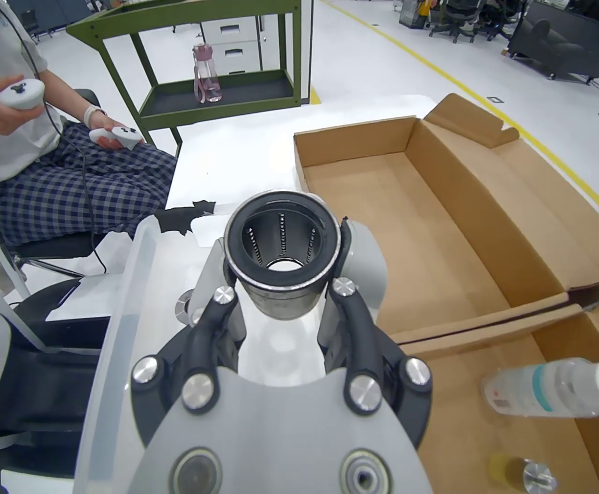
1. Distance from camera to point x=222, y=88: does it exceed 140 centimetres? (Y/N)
N.
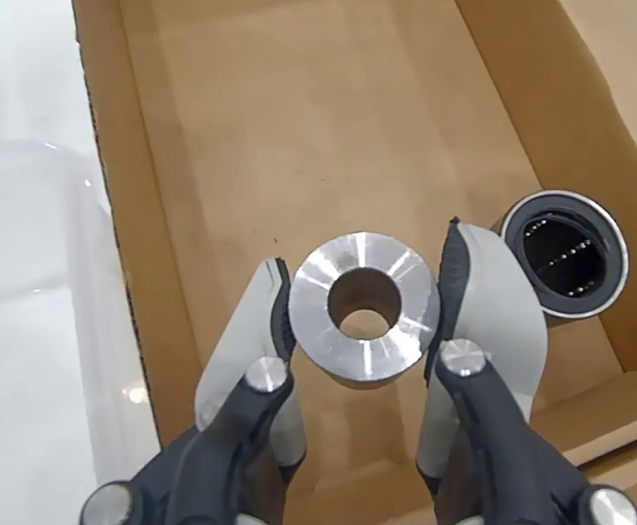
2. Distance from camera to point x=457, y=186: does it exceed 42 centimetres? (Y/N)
N.
